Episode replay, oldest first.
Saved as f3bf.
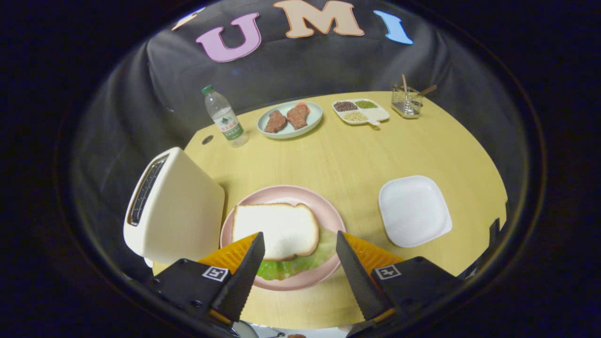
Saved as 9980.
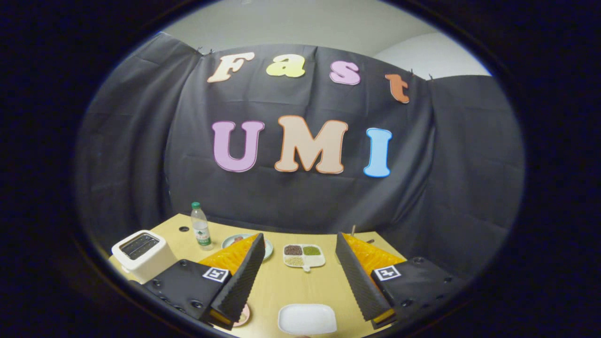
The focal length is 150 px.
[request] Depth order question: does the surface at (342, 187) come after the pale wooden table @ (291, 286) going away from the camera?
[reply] Yes
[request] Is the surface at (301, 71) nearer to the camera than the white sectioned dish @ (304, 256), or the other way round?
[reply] The white sectioned dish @ (304, 256)
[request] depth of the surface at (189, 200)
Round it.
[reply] 74 centimetres
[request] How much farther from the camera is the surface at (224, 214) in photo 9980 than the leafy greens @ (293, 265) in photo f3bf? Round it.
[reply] 61 centimetres
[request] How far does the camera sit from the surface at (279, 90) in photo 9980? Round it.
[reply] 74 centimetres
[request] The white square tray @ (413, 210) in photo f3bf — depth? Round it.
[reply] 22 centimetres
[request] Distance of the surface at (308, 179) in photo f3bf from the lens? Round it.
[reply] 31 centimetres
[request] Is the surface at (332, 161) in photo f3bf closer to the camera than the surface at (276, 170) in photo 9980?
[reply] Yes
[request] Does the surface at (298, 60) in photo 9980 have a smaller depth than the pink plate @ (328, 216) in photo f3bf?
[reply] No
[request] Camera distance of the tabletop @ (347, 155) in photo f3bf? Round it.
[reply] 34 centimetres
